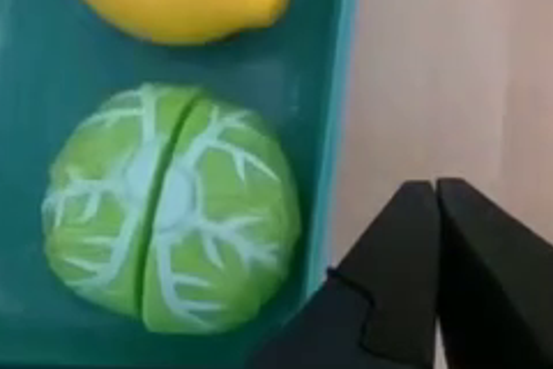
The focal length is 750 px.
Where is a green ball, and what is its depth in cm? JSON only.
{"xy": [173, 229], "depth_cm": 14.0}
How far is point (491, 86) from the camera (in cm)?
18.6
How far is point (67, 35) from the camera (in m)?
0.187
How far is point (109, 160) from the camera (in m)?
0.144
